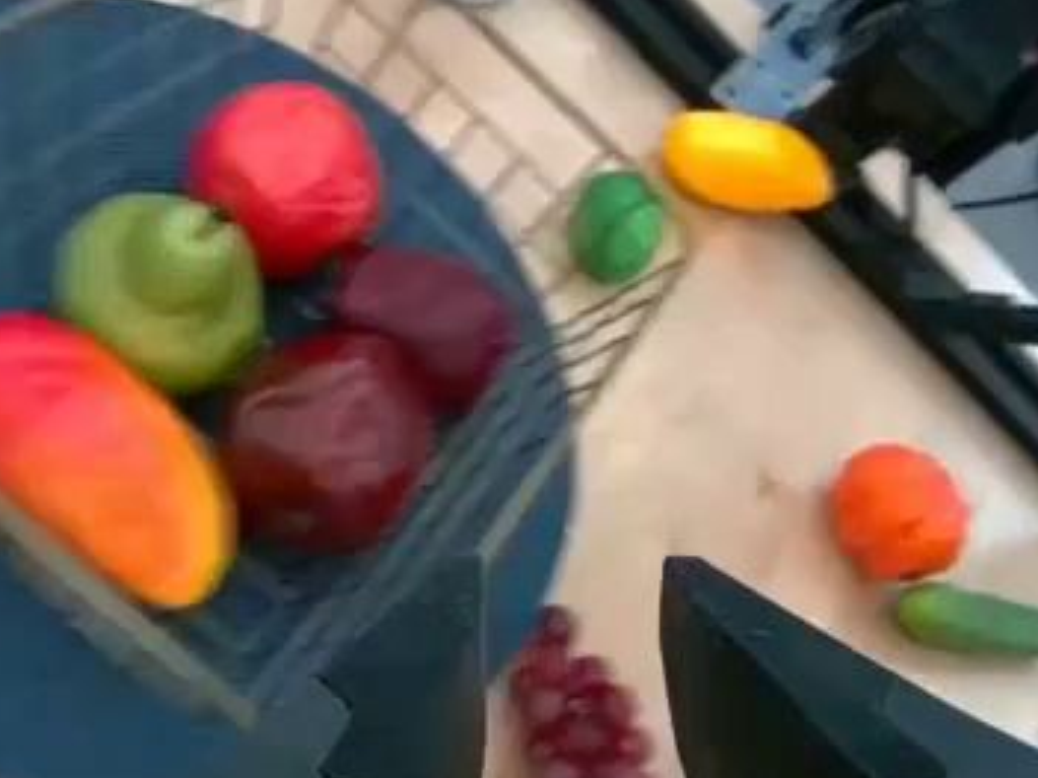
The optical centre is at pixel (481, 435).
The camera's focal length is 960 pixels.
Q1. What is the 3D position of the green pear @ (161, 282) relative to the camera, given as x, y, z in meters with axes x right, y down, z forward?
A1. [-0.110, -0.052, 0.330]

